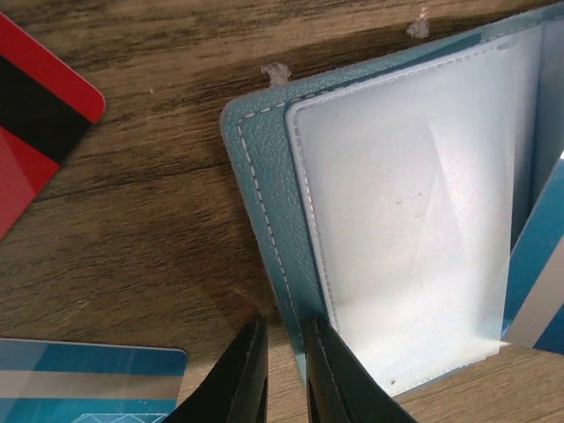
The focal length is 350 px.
### What depth would a depth sensor at the camera report for the spot at pixel (77, 160)?
about 0.069 m

### How far apart are the spot at pixel (180, 146) and the spot at pixel (295, 22) in real space, point to point?
about 0.034 m

### Tell me: the spot at pixel (456, 352) or the spot at pixel (13, 69), which is nearer the camera?
the spot at pixel (13, 69)

### I'd like the distance from the camera to the teal-blue card at (88, 383).
about 0.088 m

### Now find how far the spot at pixel (144, 315) is from the teal-blue card at (88, 383).
about 0.025 m

### what is distance of the spot at pixel (144, 315) to the camera
about 0.085 m

